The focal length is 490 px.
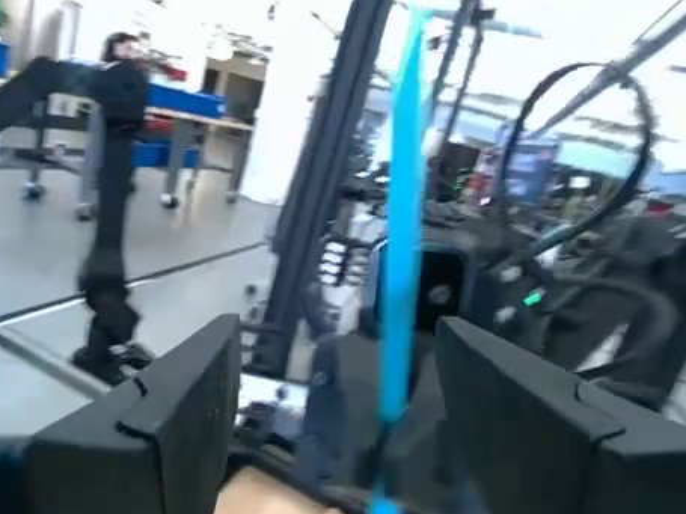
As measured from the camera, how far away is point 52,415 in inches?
66.19

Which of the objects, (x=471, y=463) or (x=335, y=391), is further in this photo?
(x=335, y=391)

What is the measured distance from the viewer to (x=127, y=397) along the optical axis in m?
0.065

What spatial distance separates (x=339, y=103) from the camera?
1.605ft

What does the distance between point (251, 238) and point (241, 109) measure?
1.417m

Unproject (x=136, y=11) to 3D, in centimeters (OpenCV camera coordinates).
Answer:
(-187.7, -223.3, 425.5)

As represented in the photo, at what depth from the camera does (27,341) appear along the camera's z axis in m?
2.051

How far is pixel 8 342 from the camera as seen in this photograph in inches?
78.48

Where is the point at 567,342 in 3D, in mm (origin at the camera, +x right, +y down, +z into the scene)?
(155, 60, 355)

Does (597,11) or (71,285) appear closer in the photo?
(71,285)

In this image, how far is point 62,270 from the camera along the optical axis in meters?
2.825

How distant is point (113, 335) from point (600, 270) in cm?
57.3

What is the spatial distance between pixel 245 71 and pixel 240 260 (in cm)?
211.3

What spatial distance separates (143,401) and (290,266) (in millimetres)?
469

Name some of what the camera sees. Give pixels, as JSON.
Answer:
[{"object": "teal handle", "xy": [398, 244]}]

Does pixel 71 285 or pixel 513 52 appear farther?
pixel 513 52

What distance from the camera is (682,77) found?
3.938 metres

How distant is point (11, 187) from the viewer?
13.281ft
